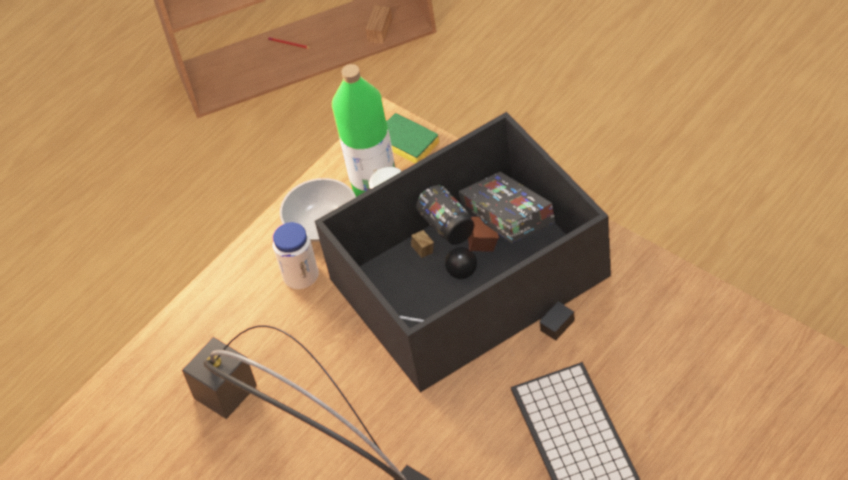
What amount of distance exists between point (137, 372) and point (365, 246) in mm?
455

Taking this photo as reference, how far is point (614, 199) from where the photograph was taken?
397.8 cm

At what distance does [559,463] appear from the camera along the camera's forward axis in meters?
2.680

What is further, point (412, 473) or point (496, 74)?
point (496, 74)

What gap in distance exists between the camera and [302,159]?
13.689ft

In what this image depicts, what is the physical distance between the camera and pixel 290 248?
2.885 meters

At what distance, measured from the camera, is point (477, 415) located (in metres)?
2.774

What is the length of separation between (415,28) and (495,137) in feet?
4.863

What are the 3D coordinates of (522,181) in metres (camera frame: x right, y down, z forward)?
(0.179, -0.106, 3.038)

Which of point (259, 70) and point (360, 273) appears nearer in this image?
point (360, 273)

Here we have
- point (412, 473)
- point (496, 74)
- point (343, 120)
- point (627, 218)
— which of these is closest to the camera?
point (412, 473)

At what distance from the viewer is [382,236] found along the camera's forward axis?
9.746 feet

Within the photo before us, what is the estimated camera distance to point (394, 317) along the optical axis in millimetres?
2706

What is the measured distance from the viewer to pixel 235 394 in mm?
2812

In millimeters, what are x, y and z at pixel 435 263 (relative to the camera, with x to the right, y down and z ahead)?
(20, 42, 2975)

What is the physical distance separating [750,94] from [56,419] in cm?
202.9

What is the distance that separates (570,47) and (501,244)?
1.431 m
